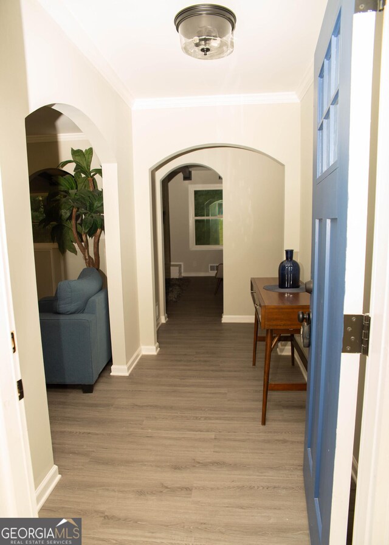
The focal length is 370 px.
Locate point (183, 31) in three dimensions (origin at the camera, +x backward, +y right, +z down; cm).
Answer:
(-223, -6, -145)

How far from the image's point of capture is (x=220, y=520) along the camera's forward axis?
184 cm

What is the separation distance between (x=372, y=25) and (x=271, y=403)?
8.80 feet

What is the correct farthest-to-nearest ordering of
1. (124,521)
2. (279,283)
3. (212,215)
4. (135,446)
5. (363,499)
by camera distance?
(212,215)
(279,283)
(135,446)
(124,521)
(363,499)

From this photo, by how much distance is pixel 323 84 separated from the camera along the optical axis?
1567mm

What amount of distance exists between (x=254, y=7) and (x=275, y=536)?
2828 mm

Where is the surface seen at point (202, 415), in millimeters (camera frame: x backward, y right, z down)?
(-2844, 59, 1103)

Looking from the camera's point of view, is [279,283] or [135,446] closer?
[135,446]

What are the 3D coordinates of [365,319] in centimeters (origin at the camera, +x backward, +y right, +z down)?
(-106, 49, 13)

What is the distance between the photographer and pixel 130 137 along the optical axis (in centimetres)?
378

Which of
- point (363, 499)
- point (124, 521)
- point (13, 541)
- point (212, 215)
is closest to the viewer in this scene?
point (363, 499)

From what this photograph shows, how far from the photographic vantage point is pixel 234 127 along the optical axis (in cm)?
375

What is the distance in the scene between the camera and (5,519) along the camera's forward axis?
1.13 metres

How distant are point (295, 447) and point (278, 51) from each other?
2.81 m

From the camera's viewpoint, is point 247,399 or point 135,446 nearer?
point 135,446

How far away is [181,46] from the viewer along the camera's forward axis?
2342 millimetres

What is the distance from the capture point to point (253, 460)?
7.53 ft

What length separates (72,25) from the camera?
229 centimetres

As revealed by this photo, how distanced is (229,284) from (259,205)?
116cm

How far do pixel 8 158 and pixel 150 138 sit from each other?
2349mm

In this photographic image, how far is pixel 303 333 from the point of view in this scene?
5.68 ft

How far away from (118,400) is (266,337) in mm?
1375

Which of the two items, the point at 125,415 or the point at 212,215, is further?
the point at 212,215
